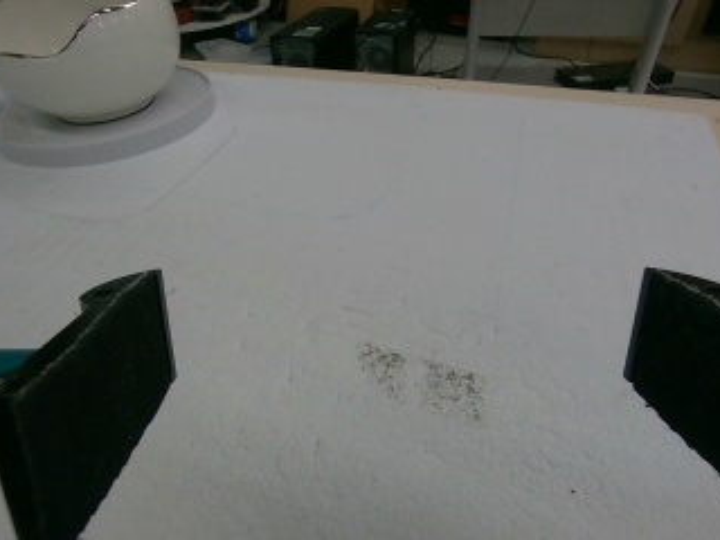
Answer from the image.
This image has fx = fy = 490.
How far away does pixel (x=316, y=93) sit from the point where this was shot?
approximately 41.1 centimetres
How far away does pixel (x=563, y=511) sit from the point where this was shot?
approximately 15.5 centimetres
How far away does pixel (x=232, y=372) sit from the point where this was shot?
approximately 19.7 centimetres
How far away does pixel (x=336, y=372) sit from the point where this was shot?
approximately 19.6 centimetres
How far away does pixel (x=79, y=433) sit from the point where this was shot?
approximately 6.3 centimetres
